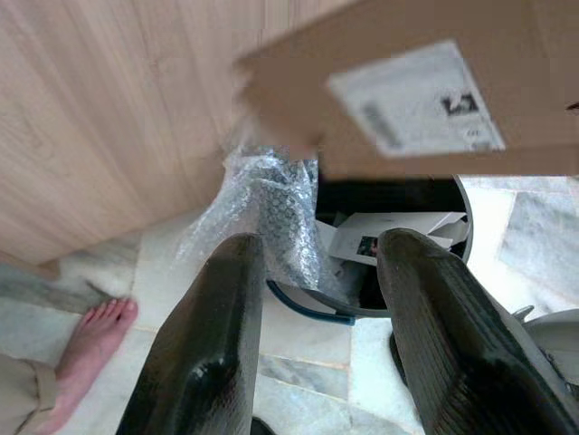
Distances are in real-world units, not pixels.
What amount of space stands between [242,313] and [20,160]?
0.428 metres

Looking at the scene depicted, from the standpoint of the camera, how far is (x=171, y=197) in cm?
59.2

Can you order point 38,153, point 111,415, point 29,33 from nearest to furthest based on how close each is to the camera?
point 29,33 → point 38,153 → point 111,415

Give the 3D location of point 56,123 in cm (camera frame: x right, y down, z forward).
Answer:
(-23.3, -9.3, 36.3)

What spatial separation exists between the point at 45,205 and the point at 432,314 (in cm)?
52.4

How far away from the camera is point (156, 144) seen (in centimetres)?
45.6

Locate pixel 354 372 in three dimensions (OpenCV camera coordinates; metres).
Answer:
(0.110, 0.277, 0.672)

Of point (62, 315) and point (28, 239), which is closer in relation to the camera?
point (28, 239)

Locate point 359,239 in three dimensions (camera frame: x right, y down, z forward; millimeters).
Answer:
(115, 37, 647)

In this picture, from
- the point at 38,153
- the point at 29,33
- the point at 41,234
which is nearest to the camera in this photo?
the point at 29,33

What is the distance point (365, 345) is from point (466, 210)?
1.069 ft

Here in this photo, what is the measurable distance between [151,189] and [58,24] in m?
0.284

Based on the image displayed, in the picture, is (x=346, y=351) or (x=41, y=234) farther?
(x=346, y=351)

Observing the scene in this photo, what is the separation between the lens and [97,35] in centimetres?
30.3

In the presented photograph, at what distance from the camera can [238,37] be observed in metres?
0.367

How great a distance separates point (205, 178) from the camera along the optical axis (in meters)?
0.587

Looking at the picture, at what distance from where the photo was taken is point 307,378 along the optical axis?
66.1 centimetres

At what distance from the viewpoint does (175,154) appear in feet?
1.611

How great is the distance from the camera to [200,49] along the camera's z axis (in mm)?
359

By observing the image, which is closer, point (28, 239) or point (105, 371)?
point (28, 239)

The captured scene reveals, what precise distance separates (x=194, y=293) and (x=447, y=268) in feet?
0.158

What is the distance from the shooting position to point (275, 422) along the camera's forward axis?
63.3 cm

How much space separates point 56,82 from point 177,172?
21.9cm
